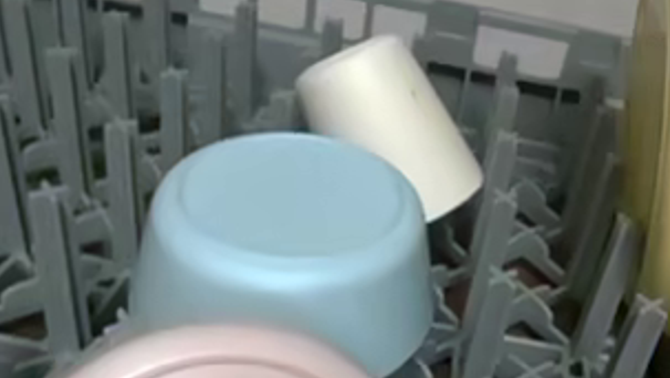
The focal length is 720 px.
Distance of the spot at [96, 308] from camera < 10 inches? Answer in JSON.
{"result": false}

Is it the spot at [235, 219] or the spot at [432, 352] that's farther from the camera? Answer in JSON.
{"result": "spot at [432, 352]"}

What is the true 3D distance from the spot at [96, 308] to the spot at [235, 219], in inches? Answer in JSON.
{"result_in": 4.4}

From the camera's point of view, is the spot at [447, 352] or the spot at [16, 91] farther away? Answer in JSON.
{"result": "spot at [16, 91]"}

In this picture, how far from the camera is the spot at [69, 91], in inches? Answer in JSON.
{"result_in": 14.3}

depth from camera for the spot at [290, 135]
(Unit: inches) Answer in JSON.
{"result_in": 11.9}

